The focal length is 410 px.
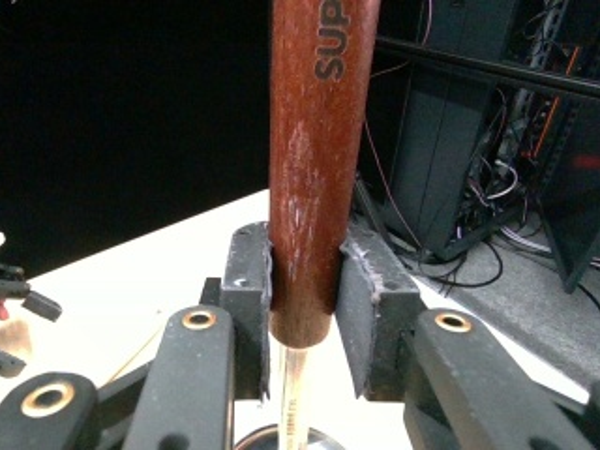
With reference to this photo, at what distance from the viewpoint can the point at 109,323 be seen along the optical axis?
458mm

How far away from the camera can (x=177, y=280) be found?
20.53 inches

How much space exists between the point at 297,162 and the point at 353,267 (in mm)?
25

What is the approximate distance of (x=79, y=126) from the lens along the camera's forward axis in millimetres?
1053

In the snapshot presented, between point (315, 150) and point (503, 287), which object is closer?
point (315, 150)

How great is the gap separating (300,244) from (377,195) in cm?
158.0

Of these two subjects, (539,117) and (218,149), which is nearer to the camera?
(218,149)

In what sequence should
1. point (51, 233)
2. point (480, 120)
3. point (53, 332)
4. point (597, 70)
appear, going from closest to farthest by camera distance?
point (53, 332)
point (51, 233)
point (480, 120)
point (597, 70)

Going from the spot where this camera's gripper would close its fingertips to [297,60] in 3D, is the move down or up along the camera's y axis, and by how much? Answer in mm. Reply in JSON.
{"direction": "up", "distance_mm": 35}

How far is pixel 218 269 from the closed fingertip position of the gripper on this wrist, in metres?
0.445

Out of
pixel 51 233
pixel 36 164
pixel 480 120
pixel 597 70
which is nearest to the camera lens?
pixel 36 164

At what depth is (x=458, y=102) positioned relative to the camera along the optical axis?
4.141 ft

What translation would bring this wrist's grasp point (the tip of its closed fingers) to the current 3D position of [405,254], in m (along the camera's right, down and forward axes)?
(0.410, 0.107, 1.524)

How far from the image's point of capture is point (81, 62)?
0.985 meters

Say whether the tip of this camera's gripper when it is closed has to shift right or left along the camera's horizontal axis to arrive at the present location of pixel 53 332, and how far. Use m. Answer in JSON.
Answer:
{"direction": "left", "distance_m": 0.283}

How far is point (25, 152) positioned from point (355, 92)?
1188 mm

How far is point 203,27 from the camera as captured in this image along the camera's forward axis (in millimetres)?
1147

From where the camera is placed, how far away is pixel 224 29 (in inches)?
46.97

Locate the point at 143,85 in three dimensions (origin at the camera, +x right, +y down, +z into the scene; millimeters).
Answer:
(-443, -395, 1113)

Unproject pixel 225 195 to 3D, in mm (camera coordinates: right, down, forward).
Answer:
(-276, -107, 1488)

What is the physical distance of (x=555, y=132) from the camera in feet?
5.352

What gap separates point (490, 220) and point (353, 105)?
177.6cm

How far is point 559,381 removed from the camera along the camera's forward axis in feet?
1.409

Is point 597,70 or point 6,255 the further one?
point 597,70

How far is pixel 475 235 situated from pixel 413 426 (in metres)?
1.677

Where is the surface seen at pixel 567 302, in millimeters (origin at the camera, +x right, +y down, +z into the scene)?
(909, 267, 1478)
